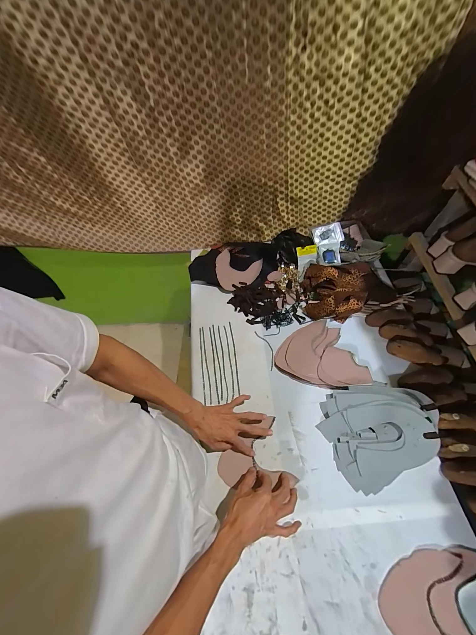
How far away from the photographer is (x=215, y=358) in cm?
70.7

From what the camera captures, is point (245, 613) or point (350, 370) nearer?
point (245, 613)

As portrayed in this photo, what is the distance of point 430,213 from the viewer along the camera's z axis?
35.99 inches

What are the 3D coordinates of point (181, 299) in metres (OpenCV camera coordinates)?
(-0.353, -0.113, 1.451)

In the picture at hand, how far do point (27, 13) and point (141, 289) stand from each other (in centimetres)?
102.2

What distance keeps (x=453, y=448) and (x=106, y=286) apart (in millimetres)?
1556

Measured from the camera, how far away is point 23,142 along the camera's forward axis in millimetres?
703

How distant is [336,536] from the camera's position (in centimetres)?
48.2

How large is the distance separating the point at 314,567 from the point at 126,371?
0.537 metres

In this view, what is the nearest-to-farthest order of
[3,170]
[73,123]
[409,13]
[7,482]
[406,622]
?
[7,482]
[406,622]
[409,13]
[73,123]
[3,170]

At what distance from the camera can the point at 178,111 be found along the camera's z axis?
2.098ft

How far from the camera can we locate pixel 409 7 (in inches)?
18.68

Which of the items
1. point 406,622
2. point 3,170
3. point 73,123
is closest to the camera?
point 406,622

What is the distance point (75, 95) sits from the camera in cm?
58.3

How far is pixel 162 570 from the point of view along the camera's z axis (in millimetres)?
261

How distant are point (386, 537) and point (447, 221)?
859 millimetres

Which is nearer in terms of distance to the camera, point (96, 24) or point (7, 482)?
point (7, 482)

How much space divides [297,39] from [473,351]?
2.694ft

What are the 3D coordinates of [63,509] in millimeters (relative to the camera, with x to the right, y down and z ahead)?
(-135, 148, 179)

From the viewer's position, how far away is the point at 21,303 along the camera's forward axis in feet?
0.830

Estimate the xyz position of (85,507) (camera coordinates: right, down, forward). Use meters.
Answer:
(-0.129, 0.161, 0.196)

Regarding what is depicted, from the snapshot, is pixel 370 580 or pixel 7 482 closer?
pixel 7 482

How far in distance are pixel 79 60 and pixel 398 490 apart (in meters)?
1.211
